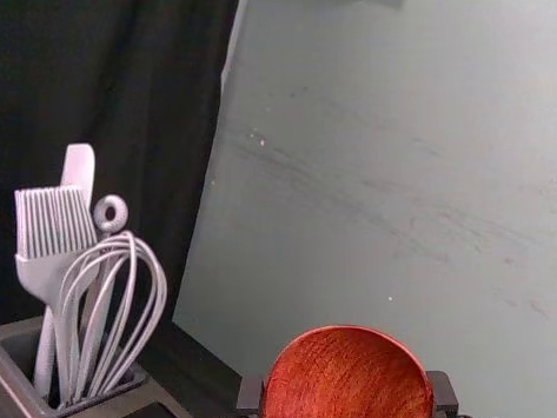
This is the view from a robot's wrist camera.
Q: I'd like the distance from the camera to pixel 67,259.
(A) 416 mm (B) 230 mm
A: B
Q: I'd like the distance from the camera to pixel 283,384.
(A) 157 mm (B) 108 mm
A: A
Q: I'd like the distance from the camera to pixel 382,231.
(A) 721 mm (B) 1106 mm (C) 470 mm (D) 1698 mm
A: A
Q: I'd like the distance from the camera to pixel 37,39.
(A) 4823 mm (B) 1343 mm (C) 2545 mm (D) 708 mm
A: D
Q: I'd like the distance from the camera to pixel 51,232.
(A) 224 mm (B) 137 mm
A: A
